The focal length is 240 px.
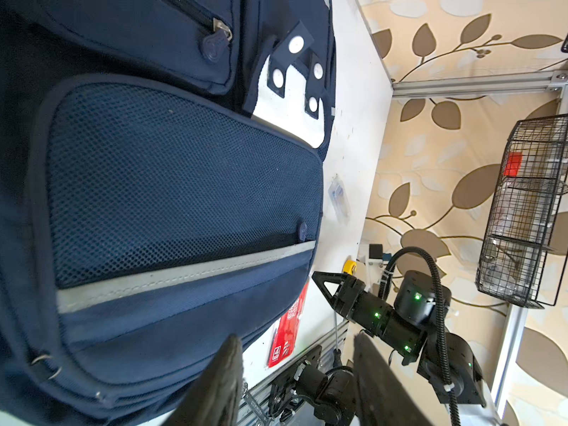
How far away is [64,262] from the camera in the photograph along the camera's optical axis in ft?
0.370

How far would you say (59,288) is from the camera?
0.371 feet

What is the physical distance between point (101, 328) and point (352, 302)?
36.3 centimetres

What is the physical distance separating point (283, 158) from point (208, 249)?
0.098 m

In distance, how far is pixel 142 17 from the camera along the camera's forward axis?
13.3cm

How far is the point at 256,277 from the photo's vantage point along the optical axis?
0.205 meters

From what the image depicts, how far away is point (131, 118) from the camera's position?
12.4 centimetres

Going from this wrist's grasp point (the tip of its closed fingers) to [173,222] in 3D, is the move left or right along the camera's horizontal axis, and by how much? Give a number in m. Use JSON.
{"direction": "left", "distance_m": 0.071}

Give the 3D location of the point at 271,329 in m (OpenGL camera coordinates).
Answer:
(-0.021, -0.199, -0.438)

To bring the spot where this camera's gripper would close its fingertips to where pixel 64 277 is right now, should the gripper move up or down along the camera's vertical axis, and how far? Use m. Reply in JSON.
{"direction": "up", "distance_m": 0.024}

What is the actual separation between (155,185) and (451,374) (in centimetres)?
42.0

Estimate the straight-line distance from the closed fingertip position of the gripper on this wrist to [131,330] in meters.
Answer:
0.101

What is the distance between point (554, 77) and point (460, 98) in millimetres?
188

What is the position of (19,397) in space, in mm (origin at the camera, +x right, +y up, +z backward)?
(-143, -94, -140)

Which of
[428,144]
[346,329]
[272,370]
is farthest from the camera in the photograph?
[346,329]

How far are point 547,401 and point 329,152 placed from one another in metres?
0.729

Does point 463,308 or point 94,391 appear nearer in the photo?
point 94,391

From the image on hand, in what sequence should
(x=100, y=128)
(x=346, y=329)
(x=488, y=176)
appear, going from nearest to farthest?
1. (x=100, y=128)
2. (x=488, y=176)
3. (x=346, y=329)

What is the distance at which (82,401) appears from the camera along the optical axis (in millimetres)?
136

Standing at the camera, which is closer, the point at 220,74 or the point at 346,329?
the point at 220,74

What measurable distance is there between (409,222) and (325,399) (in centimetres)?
50.9

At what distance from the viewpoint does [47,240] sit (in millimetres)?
109

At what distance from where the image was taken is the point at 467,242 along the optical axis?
623 mm

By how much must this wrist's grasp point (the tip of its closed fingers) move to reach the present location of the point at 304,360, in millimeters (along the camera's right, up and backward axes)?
(43, -268, -455)

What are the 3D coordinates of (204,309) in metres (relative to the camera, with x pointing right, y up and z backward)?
(-0.056, -0.065, -0.175)

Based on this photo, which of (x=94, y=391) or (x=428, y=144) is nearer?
(x=94, y=391)

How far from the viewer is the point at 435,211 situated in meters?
0.675
